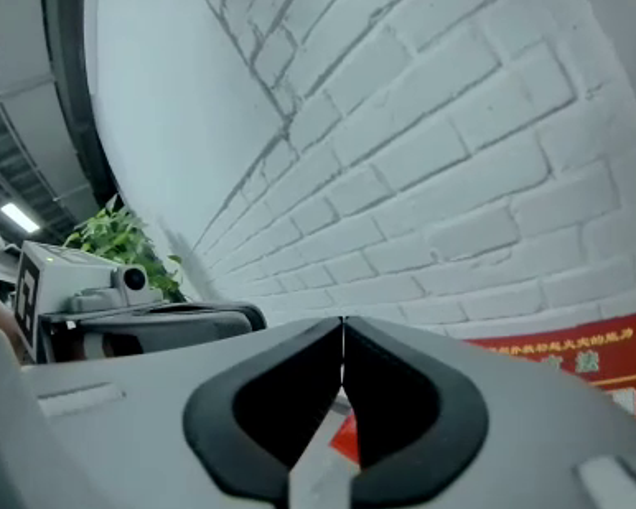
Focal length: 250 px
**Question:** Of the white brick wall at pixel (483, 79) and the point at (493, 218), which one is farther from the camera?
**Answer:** In this photo, of the point at (493, 218) and the white brick wall at pixel (483, 79), the more distant one is the point at (493, 218).

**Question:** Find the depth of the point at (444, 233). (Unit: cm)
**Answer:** From the viewpoint of this photo, the point at (444, 233) is 30.8 cm away.

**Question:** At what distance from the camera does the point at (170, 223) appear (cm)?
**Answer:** The point at (170, 223) lies at roughly 129.3 cm from the camera.

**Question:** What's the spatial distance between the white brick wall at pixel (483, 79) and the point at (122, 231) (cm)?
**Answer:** The distance of the white brick wall at pixel (483, 79) from the point at (122, 231) is about 160.2 cm.

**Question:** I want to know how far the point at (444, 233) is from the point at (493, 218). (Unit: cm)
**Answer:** Straight-line distance, the point at (444, 233) to the point at (493, 218): 7.0 cm.

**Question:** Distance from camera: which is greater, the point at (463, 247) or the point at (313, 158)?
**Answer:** In this photo, of the point at (463, 247) and the point at (313, 158), the more distant one is the point at (313, 158).

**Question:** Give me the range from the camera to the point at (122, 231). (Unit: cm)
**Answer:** The range from the camera to the point at (122, 231) is 120.4 cm.

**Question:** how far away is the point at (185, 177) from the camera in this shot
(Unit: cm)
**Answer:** From the lens, the point at (185, 177) is about 78.9 cm away.

